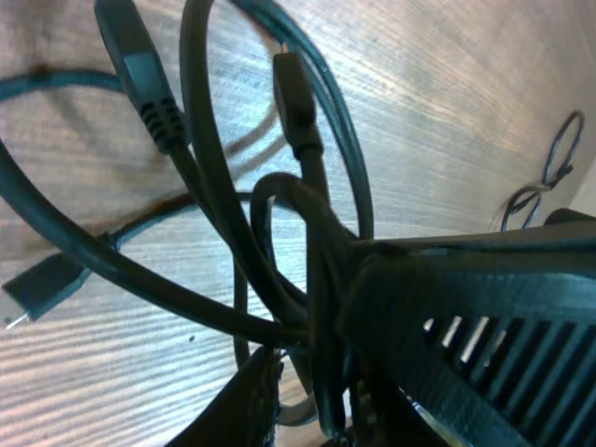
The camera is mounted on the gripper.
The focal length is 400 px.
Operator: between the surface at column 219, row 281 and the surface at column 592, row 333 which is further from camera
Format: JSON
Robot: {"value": "surface at column 219, row 281"}
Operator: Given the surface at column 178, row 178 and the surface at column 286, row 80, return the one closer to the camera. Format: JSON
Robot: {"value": "surface at column 286, row 80"}
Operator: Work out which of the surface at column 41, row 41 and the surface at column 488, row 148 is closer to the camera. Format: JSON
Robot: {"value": "surface at column 41, row 41"}
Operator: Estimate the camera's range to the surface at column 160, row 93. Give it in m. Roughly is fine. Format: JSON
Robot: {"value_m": 0.13}
